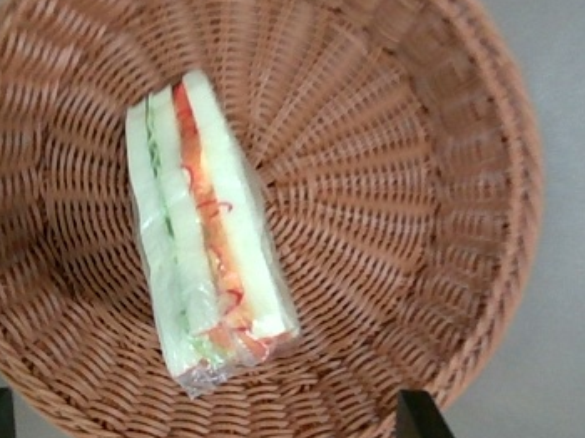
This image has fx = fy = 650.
If the robot turns its camera a little to the right, does the sandwich move toward the middle of the view?
=> No
If an object sitting exactly at the photo's centre swapped places with the sandwich, which way would the sandwich move, right or left?
=> Right
